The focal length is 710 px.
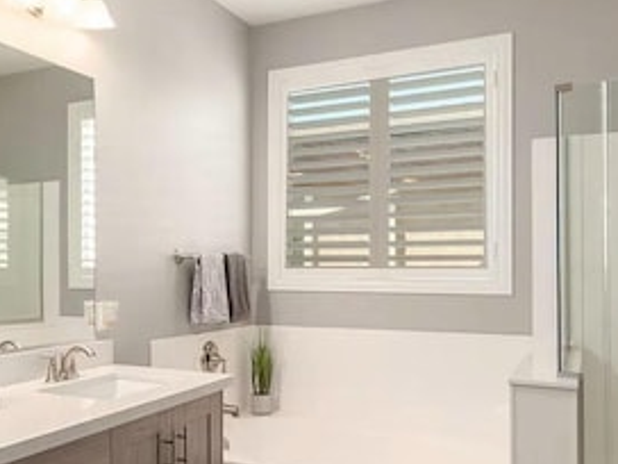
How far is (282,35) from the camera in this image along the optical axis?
404 centimetres

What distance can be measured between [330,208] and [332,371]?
2.87ft

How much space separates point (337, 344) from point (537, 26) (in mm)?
1824

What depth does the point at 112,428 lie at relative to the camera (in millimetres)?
1850

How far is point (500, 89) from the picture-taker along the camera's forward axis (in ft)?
11.9

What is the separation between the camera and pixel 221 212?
3694 millimetres

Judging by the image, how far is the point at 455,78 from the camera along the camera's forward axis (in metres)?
3.72

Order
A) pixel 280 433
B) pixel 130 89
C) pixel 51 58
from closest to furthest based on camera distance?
pixel 51 58 → pixel 130 89 → pixel 280 433

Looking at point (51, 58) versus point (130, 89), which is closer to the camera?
point (51, 58)

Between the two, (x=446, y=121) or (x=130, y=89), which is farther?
(x=446, y=121)

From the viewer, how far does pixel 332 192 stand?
3910 millimetres

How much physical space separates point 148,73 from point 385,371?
192cm

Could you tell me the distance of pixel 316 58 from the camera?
3959 mm

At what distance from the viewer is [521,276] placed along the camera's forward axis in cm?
358

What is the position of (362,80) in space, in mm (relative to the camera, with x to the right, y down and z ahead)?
(256, -796, 3865)

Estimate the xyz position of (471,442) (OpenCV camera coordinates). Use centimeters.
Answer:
(74, 100, 355)

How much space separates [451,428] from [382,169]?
1323mm

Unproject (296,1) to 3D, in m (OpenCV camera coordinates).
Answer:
(-0.08, -1.20, 3.75)

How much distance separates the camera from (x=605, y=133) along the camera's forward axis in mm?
2776

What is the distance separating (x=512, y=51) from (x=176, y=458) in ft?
8.27

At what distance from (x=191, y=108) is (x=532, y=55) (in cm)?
162

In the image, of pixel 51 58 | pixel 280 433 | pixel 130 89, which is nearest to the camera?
pixel 51 58

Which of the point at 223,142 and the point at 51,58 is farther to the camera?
the point at 223,142
